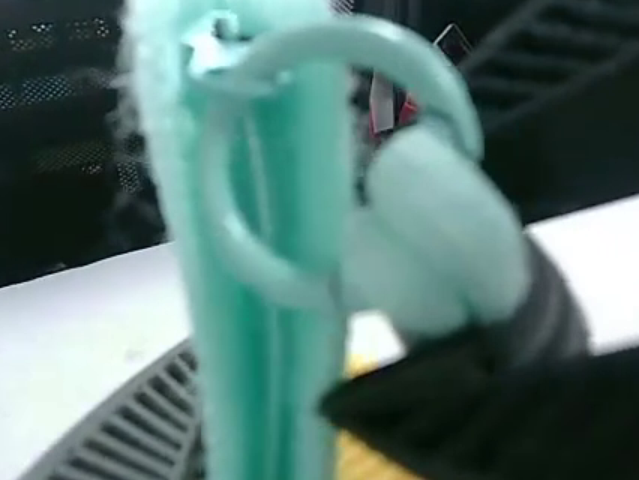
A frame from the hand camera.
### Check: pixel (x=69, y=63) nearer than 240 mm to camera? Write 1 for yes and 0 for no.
0

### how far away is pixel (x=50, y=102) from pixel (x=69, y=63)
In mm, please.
roughly 40 mm

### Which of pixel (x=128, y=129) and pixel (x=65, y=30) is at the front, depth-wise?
pixel (x=65, y=30)

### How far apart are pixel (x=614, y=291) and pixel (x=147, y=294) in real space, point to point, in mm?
roughly 299 mm

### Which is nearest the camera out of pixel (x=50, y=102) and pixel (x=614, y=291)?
pixel (x=614, y=291)

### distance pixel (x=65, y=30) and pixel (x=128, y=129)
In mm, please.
roughly 109 mm

